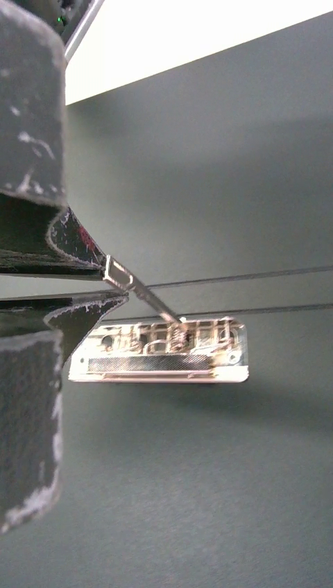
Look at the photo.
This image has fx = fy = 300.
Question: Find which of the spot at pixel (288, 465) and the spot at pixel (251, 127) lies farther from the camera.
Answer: spot at pixel (251, 127)

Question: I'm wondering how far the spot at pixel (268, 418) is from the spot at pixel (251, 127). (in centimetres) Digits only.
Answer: 19.5

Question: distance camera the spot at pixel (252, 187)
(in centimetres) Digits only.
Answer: 19.2

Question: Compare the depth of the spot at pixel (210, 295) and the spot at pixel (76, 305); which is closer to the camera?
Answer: spot at pixel (76, 305)

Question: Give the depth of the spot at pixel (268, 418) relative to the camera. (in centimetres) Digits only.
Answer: 13.4

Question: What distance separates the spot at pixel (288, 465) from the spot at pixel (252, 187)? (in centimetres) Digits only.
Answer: 15.6

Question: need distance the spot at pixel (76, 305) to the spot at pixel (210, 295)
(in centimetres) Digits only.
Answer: 10.0

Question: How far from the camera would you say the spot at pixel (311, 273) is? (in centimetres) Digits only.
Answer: 15.6

